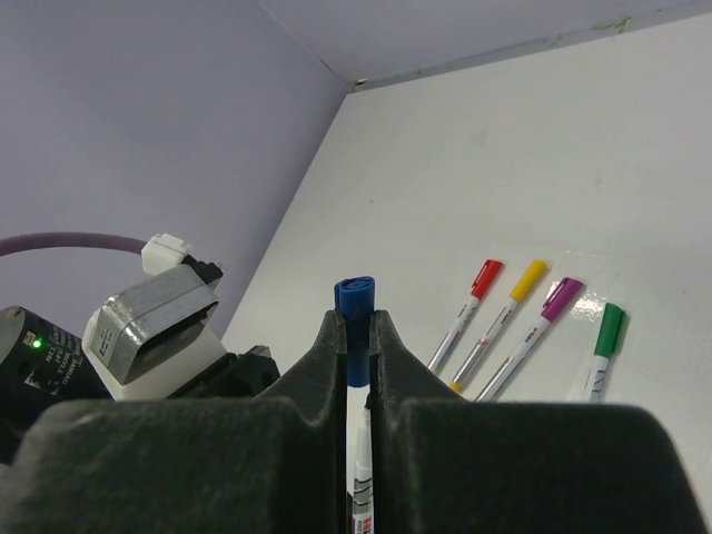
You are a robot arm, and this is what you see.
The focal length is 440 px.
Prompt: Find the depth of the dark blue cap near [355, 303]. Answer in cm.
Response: around 13.7 cm

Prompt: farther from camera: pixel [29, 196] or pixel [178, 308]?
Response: pixel [29, 196]

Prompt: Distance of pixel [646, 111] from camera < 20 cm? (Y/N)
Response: N

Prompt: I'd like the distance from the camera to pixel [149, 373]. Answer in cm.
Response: around 19.5 cm

